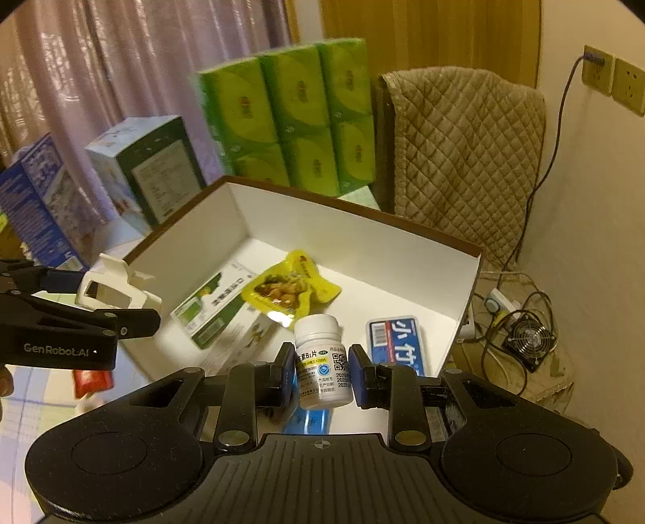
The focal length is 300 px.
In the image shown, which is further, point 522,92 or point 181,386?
point 522,92

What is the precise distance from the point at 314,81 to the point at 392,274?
0.282m

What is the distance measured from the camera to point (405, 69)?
17.57 inches

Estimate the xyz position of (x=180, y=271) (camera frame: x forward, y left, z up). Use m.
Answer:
(0.376, 0.191, 0.010)

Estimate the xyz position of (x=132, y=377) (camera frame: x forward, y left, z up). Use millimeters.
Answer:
(323, 250, -129)

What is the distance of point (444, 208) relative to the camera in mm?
615

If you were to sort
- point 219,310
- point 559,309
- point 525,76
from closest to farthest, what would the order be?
point 219,310 → point 525,76 → point 559,309

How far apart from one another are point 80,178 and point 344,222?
1646 millimetres

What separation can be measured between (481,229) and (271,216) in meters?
0.547

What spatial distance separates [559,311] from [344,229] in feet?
2.169

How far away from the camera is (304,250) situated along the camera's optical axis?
1.306 feet

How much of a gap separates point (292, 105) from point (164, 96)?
3.592 ft

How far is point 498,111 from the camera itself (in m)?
0.474

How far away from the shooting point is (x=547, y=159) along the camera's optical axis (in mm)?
532

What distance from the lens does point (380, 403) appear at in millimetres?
95

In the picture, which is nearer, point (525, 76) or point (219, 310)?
point (219, 310)

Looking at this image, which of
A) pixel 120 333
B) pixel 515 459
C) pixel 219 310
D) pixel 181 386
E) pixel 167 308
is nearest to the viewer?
pixel 515 459

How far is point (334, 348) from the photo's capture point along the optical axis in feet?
0.415

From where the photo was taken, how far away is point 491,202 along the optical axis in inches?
24.48

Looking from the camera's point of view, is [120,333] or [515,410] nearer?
[515,410]

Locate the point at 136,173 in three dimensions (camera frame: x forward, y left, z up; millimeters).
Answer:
(361, 272, 154)

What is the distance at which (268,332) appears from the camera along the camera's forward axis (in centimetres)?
34.4

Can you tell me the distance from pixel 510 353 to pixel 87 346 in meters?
0.730
